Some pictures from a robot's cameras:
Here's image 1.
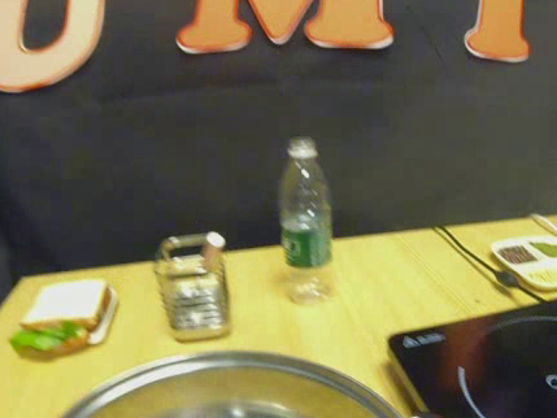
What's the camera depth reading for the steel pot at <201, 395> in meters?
0.313 metres.
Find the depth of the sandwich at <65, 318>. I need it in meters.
0.435 metres.
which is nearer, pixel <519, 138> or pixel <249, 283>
Pixel <249, 283>.
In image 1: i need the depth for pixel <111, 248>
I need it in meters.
0.775 metres.
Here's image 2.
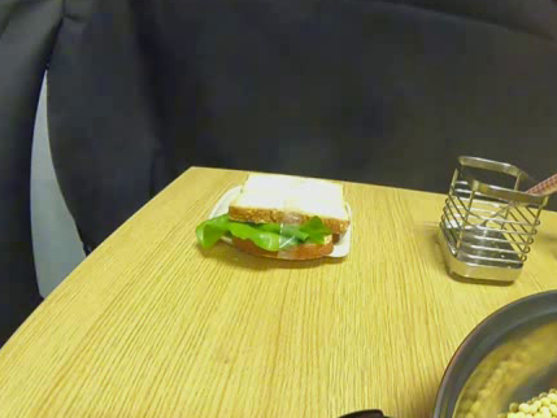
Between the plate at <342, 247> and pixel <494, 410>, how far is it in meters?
0.212 metres.
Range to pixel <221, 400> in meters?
0.200 metres.
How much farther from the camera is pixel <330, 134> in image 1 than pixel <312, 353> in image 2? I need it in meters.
0.496 metres.
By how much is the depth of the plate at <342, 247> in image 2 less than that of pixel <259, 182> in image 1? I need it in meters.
0.404 metres.
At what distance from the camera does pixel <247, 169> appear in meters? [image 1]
0.747 metres.
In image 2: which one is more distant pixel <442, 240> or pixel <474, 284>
Pixel <442, 240>.
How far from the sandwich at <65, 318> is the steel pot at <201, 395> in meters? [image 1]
0.229 metres.
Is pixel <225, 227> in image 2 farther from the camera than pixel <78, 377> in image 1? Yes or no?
No.
